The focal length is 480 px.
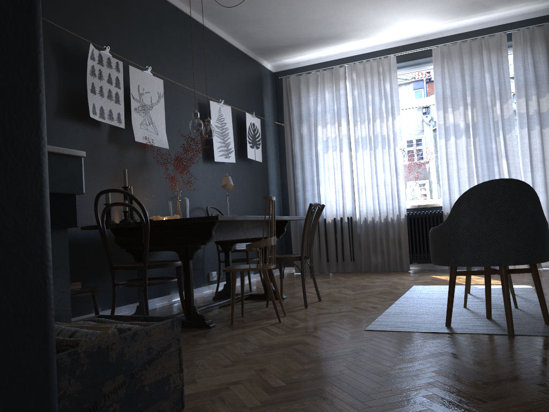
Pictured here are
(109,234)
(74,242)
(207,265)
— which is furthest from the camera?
(207,265)

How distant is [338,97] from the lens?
640cm

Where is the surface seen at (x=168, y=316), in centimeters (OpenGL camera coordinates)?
(-38, -37, -170)

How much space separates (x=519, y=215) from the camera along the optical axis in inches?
97.3

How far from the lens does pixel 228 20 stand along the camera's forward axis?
5.34 m

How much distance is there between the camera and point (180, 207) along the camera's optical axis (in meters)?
4.15

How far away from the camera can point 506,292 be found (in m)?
2.50

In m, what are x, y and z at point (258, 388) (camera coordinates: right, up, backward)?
(-0.06, -0.68, -1.86)

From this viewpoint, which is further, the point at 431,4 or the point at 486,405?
the point at 431,4

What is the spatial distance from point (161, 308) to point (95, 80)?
1.94 metres

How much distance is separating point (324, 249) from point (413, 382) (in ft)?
15.3

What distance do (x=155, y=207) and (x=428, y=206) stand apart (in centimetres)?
350

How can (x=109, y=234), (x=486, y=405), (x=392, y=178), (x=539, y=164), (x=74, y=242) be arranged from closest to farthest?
1. (x=486, y=405)
2. (x=74, y=242)
3. (x=109, y=234)
4. (x=539, y=164)
5. (x=392, y=178)

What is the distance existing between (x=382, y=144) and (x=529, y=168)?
172 cm

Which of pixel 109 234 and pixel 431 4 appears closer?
pixel 109 234

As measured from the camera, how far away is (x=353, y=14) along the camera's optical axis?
17.7 feet

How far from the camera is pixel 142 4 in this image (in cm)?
434

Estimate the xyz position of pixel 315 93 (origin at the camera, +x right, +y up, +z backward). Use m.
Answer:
(0.56, 1.66, -6.55)

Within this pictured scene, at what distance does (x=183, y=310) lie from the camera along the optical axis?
3.16 meters

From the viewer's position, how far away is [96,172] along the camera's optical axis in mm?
3686

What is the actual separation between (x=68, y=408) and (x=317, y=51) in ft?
19.6

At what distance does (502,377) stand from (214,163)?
13.1 ft

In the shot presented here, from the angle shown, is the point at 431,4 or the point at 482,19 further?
the point at 482,19
